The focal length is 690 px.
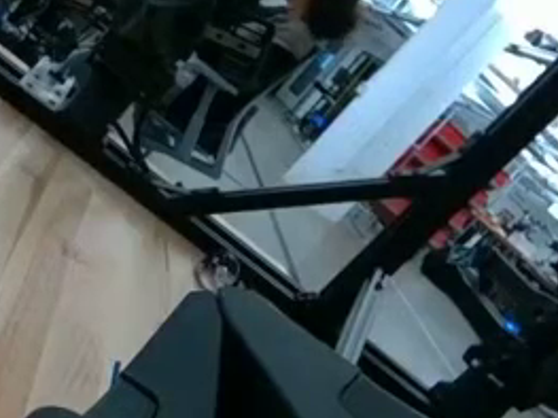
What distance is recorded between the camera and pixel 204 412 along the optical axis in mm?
68

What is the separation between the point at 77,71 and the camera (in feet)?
2.669

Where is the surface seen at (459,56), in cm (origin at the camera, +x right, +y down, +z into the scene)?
(120.0, -105.1, 502.2)

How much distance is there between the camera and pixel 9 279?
43.2 centimetres

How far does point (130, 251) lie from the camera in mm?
624

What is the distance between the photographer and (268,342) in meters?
0.085

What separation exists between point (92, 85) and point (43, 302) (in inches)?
13.51

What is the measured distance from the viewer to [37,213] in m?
0.537

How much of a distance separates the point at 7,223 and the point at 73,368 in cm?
13.8

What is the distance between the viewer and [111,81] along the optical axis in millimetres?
725

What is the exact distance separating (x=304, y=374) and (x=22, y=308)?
1.252 ft

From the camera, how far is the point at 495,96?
5714 mm

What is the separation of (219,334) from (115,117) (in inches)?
26.88

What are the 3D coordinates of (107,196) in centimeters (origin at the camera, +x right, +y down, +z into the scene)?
(-17.7, -1.3, 68.8)

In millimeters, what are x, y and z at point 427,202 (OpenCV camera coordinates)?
(159, -7, 812)

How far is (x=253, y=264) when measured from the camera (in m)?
0.838

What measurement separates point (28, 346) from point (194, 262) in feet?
1.154

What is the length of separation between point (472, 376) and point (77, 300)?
24.74 inches
